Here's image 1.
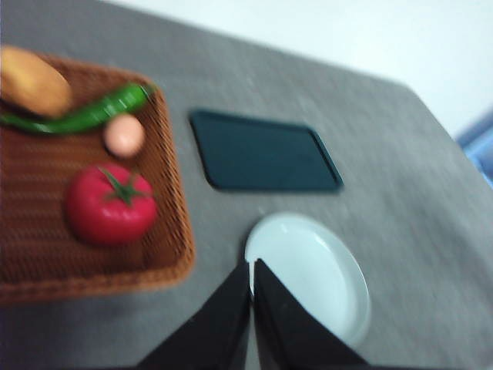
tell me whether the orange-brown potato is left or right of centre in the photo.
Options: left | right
left
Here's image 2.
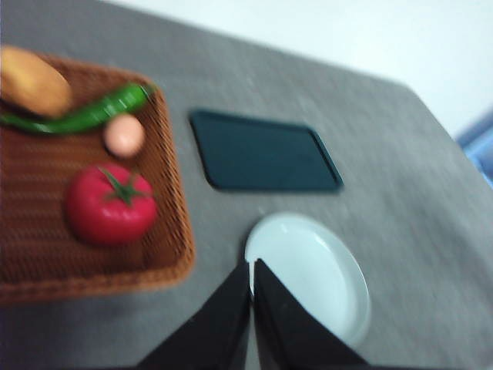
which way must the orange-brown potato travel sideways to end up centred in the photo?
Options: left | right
right
